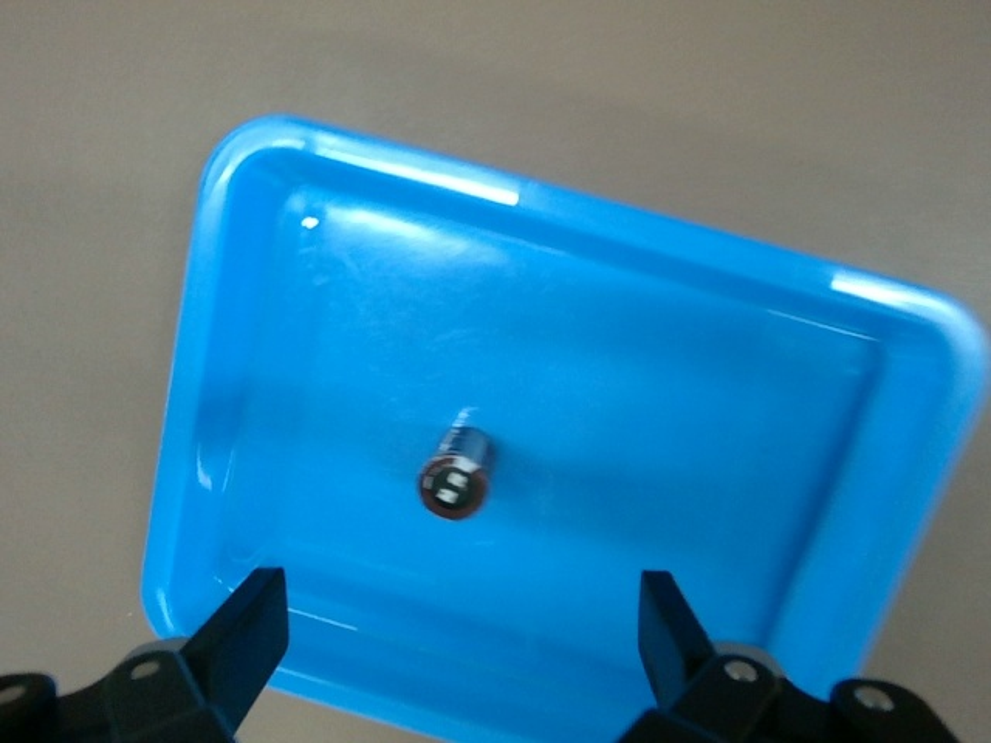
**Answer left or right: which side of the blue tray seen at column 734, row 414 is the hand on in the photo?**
Left.

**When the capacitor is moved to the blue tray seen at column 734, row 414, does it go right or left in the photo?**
Right.

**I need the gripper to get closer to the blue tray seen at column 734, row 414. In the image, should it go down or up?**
Up.

